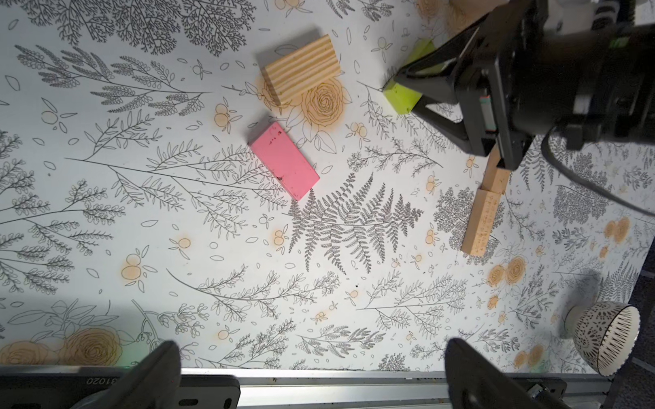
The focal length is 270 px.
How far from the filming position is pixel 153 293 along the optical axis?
0.699 ft

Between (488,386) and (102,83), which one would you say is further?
(102,83)

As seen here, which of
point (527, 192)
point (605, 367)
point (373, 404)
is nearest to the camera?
point (373, 404)

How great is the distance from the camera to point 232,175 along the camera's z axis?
8.67 inches

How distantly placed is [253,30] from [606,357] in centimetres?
66.4

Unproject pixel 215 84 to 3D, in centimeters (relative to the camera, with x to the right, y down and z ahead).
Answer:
(-8.6, -8.6, 20.2)

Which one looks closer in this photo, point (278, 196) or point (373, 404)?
point (278, 196)

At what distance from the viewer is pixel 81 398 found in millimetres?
199

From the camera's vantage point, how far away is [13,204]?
0.541ft

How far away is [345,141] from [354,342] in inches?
8.19

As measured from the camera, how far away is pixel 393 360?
0.34 metres

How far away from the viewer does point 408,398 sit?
37.3cm

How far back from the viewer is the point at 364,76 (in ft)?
0.83

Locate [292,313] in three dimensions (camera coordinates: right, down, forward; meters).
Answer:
(-0.035, 0.101, 0.271)

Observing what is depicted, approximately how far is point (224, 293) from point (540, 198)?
16.89 inches

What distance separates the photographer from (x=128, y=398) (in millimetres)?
67

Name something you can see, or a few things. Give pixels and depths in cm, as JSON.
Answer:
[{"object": "pink block", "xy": [283, 159], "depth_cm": 22.1}, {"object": "striped tan block", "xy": [301, 68], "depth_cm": 21.2}]

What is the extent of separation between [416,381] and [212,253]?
1.034 ft
